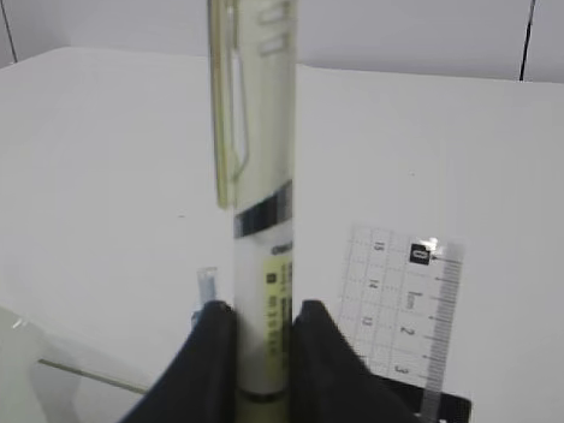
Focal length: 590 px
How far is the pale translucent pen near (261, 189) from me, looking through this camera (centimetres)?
10.5 cm
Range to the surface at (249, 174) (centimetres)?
10.5 cm
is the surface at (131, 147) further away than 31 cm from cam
Yes
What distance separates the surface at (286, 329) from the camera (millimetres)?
111 mm
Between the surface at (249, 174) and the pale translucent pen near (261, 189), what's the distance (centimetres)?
0.3 cm
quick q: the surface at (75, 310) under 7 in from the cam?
No
